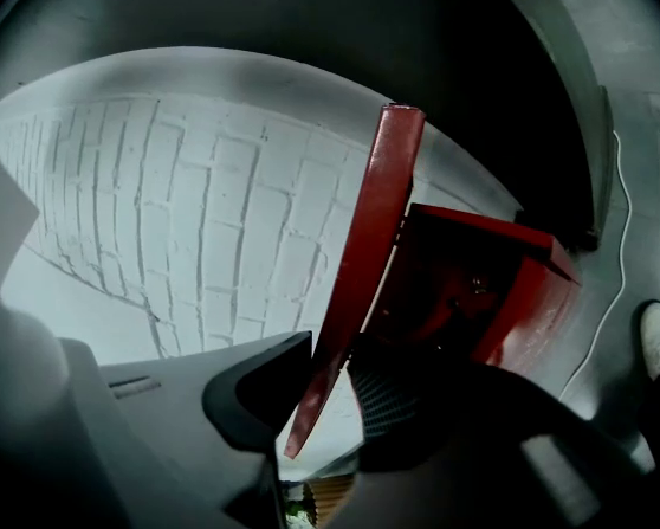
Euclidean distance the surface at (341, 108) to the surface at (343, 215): 15.2 cm
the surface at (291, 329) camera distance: 35.3 cm
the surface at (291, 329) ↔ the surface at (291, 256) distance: 16.2 cm
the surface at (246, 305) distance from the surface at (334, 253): 18.7 cm
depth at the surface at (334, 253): 29.2 cm
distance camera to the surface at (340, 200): 25.3 cm
